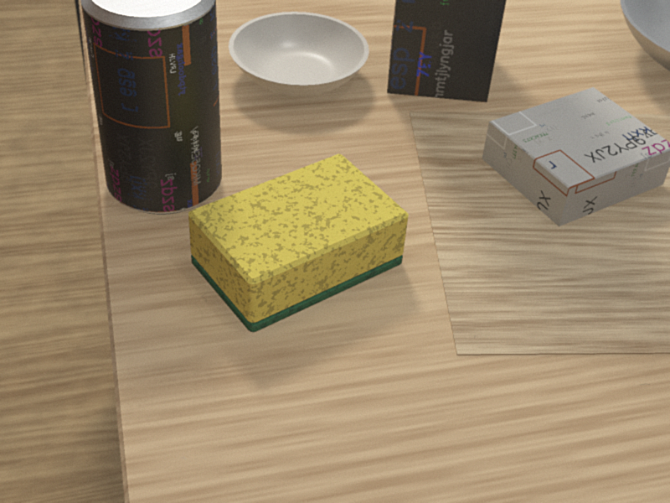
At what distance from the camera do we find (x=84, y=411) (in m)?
1.293

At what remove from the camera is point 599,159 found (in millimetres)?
543

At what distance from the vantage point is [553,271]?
515 millimetres

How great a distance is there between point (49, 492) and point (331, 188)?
84.9 cm

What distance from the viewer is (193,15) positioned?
46.1 centimetres

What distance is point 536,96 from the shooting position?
642 millimetres

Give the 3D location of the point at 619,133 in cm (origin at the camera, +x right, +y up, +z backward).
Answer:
(16.7, 6.9, -56.3)

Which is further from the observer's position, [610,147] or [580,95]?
[580,95]

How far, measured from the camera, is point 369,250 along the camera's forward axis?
0.488 m

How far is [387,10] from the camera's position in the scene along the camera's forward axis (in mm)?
719

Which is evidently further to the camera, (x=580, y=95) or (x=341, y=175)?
(x=580, y=95)

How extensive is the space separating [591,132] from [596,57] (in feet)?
0.474

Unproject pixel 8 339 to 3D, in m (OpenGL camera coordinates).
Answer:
(-0.469, -0.126, -1.380)

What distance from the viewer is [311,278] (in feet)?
1.551

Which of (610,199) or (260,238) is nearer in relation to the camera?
(260,238)

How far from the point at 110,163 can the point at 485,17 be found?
24.6 cm

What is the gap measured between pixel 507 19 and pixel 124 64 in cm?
35.2
